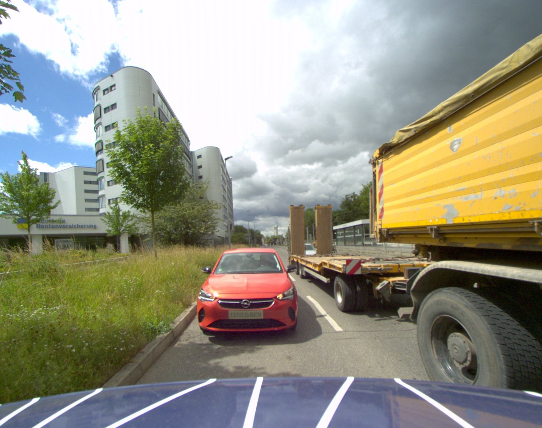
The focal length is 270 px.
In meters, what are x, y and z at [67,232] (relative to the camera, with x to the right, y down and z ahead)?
(-26.12, 2.42, 33.37)

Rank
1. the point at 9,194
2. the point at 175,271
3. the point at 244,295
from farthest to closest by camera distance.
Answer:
the point at 9,194
the point at 175,271
the point at 244,295

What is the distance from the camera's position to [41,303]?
498cm

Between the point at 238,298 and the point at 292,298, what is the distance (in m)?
0.96

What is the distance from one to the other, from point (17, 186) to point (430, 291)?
67.7ft

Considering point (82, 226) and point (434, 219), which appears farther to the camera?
point (82, 226)

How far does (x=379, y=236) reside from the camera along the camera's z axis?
351 centimetres

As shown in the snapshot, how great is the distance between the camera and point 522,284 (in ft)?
6.99

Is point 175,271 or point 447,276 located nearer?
point 447,276

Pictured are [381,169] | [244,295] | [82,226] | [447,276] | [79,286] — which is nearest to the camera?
[447,276]

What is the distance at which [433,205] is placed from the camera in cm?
244

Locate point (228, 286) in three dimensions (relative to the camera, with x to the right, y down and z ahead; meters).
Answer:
(-0.75, 1.29, 4.55)

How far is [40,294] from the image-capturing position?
522 cm

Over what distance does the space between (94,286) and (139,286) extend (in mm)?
969

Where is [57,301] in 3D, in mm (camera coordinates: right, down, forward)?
(-4060, 1676, 4789)

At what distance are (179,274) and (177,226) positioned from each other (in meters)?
12.0

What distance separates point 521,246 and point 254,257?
4.63 meters

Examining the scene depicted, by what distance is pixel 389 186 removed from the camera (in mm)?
3286

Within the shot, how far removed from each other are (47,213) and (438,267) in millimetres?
19724

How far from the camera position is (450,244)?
7.62 ft

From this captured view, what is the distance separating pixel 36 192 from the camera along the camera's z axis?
16.4 meters

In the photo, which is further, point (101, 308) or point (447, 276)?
point (101, 308)

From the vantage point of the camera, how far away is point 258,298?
4022mm
